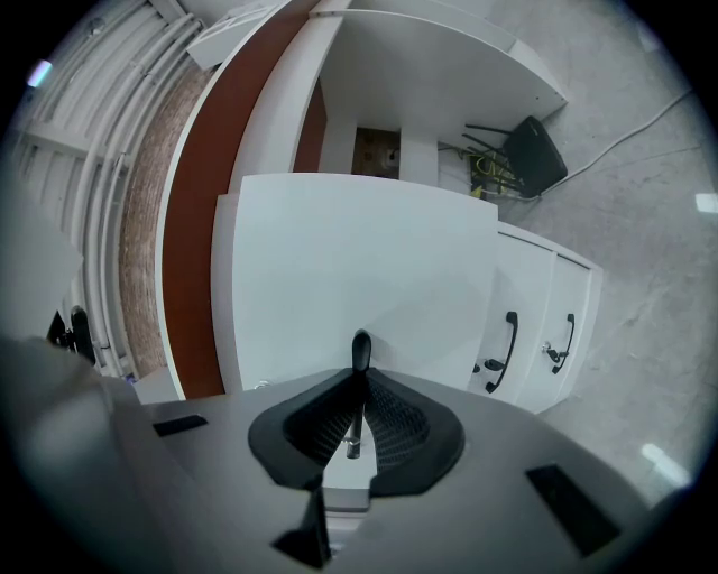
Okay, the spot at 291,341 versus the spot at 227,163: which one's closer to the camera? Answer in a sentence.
Looking at the spot at 291,341 and the spot at 227,163, the camera sits closer to the spot at 291,341.
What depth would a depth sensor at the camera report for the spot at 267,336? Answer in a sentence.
From the look of it, the spot at 267,336 is 10.8 cm from the camera.
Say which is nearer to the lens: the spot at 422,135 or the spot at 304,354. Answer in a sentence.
Of the spot at 422,135 and the spot at 304,354, nearest the camera position is the spot at 304,354.
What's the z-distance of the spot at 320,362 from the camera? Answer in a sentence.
Looking through the camera, the spot at 320,362 is about 10.8 cm away.
